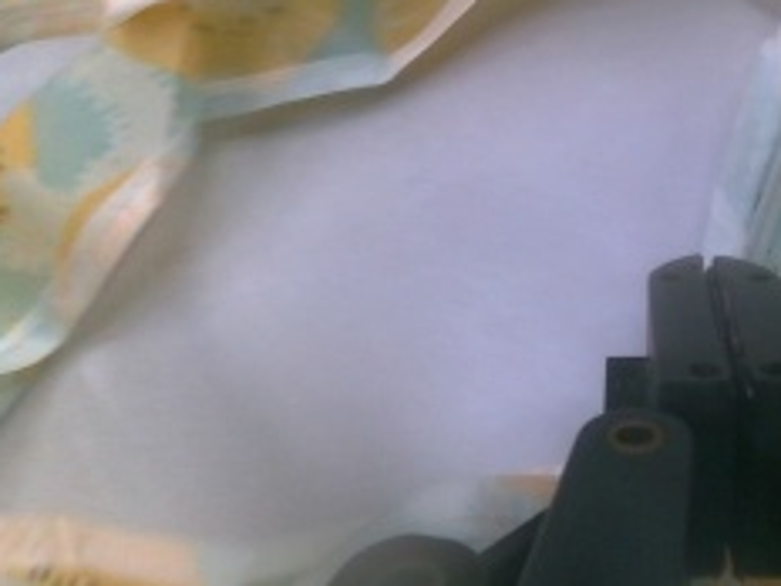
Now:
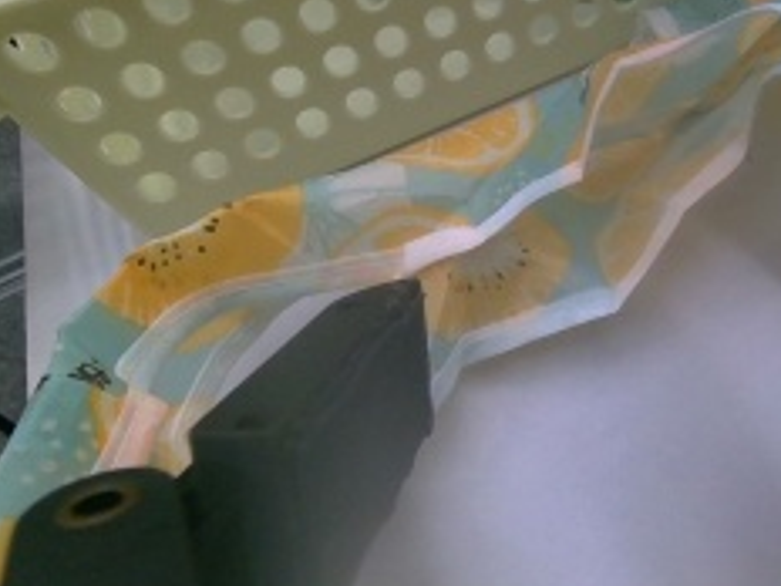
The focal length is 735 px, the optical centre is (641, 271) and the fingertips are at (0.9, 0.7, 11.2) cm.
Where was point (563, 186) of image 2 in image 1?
out of view
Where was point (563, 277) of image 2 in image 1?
[328, 35]
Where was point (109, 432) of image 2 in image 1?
out of view
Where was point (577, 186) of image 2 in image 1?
out of view
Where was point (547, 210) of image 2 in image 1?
out of view
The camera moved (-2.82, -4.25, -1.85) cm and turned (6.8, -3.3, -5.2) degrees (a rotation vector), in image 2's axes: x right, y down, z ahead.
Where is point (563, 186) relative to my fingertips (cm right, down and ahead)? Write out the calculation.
In image 1: out of view, so can't triangulate
Estimated depth: about 18.5 cm
Right of the camera = (x - centre x) * depth / focal length = (563 - 641) * 18.5 / 735 = -2.0 cm
Down from the camera = (y - centre y) * depth / focal length = (186 - 271) * 18.5 / 735 = -2.1 cm
From the fingertips = (right, down, depth) - fingertips = (-2.0, -2.1, 18.5) - (0.9, 0.7, 11.2) = (-2.9, -2.8, 7.3) cm
If I closed now, would that point be between the fingertips? no
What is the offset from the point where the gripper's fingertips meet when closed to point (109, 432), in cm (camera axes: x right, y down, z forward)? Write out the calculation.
In image 1: out of view, so can't triangulate
Estimated depth: about 14.9 cm
Right of the camera = (x - centre x) * depth / focal length = (109 - 641) * 14.9 / 735 = -10.8 cm
Down from the camera = (y - centre y) * depth / focal length = (432 - 271) * 14.9 / 735 = 3.3 cm
From the fingertips = (right, down, depth) - fingertips = (-10.8, 3.3, 14.9) - (0.9, 0.7, 11.2) = (-11.7, 2.6, 3.7) cm
If I closed now, would that point be between the fingertips? no
